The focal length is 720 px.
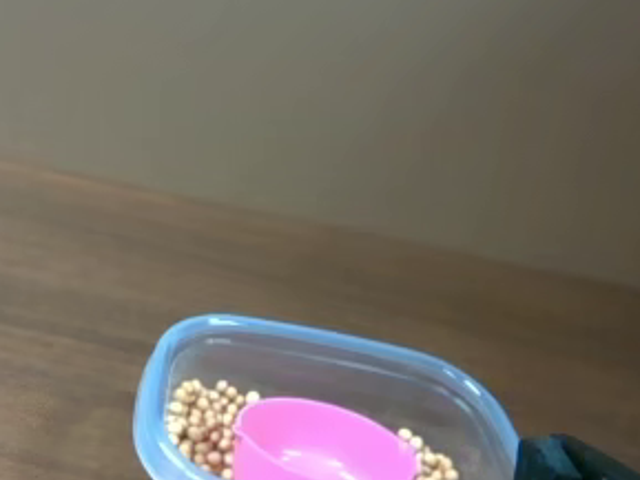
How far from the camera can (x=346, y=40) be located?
0.583 m

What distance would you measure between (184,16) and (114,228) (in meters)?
0.179

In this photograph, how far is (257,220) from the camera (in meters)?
0.625

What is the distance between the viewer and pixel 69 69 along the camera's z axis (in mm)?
565

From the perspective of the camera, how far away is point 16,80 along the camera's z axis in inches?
22.19

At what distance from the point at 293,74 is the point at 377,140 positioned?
0.307 ft

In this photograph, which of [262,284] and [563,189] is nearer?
[262,284]

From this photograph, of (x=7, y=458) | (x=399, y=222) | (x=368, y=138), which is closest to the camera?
(x=7, y=458)

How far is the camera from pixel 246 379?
1.147 feet

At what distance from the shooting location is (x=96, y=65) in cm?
56.6

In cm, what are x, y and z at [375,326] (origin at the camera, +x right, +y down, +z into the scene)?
(3.6, 6.0, 52.5)

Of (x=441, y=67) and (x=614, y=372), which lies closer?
(x=614, y=372)

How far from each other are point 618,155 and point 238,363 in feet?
1.460

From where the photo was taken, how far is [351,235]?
2.133 ft

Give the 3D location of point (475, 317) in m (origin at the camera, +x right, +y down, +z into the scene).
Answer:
(0.114, 0.058, 0.579)

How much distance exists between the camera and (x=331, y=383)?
35.7cm

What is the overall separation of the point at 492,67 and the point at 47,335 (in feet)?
1.343

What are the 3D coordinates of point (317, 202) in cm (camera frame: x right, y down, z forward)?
(-0.4, -3.4, 64.8)

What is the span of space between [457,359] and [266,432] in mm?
229

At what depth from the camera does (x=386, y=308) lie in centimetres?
55.3

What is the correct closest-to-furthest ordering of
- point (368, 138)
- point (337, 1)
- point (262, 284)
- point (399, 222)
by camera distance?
point (262, 284), point (337, 1), point (368, 138), point (399, 222)

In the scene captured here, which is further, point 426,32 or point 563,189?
point 563,189

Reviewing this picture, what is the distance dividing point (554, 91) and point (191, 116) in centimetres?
29.8
